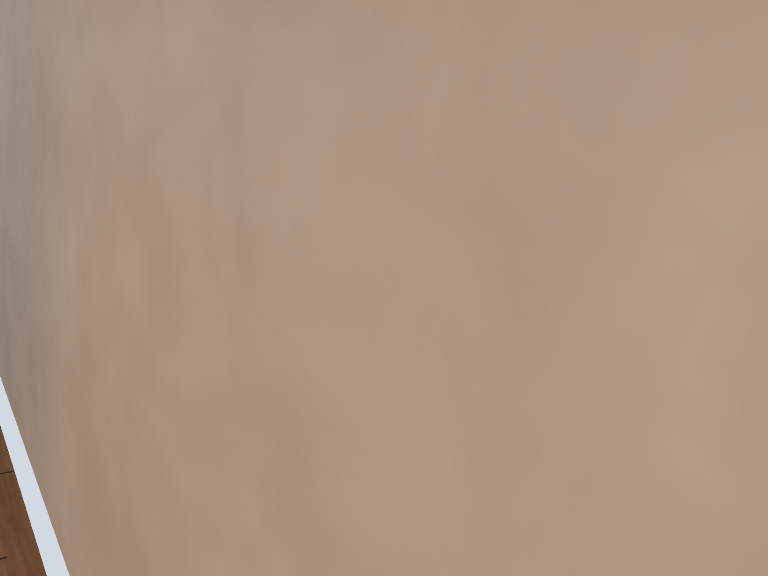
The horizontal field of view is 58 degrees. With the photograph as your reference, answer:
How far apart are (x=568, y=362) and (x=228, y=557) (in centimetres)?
65.5

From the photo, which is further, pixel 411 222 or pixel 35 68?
pixel 35 68

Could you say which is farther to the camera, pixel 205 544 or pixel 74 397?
pixel 74 397

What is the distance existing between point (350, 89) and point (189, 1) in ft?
1.42

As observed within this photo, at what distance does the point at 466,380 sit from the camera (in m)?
0.52

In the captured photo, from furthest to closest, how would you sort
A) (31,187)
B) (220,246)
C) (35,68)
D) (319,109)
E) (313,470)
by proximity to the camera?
1. (31,187)
2. (35,68)
3. (220,246)
4. (313,470)
5. (319,109)

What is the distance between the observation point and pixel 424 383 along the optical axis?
56.0 cm

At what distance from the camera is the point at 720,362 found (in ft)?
1.18

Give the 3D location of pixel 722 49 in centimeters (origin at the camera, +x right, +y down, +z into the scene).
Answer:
(17.3, -12.2, 35.0)

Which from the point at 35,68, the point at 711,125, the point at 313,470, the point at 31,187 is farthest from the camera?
the point at 31,187

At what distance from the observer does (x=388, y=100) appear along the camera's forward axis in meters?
0.58

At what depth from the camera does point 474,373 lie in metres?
0.51

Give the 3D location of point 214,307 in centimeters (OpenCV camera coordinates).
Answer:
(-22.5, 2.6, 91.1)

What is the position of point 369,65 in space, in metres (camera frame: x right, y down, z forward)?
(-0.013, -0.194, 0.600)

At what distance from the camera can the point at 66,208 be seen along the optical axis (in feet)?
5.27

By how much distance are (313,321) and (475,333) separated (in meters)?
0.24

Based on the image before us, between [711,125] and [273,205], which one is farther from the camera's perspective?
[273,205]

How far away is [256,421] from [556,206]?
0.51m

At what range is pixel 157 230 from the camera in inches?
42.66

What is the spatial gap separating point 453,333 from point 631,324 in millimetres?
157

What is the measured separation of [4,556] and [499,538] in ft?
5.91

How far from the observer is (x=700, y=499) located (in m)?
0.37

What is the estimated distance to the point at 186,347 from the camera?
1004 mm
